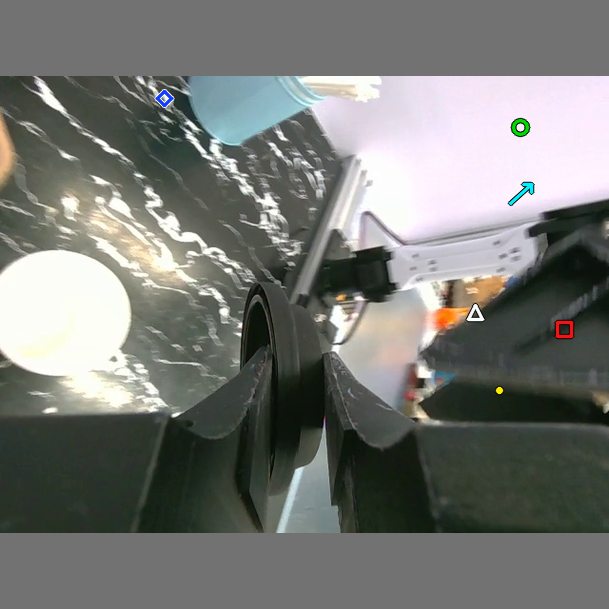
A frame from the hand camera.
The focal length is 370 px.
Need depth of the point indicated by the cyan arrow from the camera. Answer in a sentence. The picture puts the point indicated by the cyan arrow at a depth of 30.3 inches.
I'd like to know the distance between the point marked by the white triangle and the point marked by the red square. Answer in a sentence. The point marked by the red square lies at a distance from the point marked by the white triangle of about 1.3 inches.
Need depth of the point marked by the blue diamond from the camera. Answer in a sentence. The scene depth at the point marked by the blue diamond is 17.5 inches.
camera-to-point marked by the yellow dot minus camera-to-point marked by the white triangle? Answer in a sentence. Relative to the point marked by the white triangle, the point marked by the yellow dot is further back by 1.6 inches.
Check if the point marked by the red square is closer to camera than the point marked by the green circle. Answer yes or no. Yes.
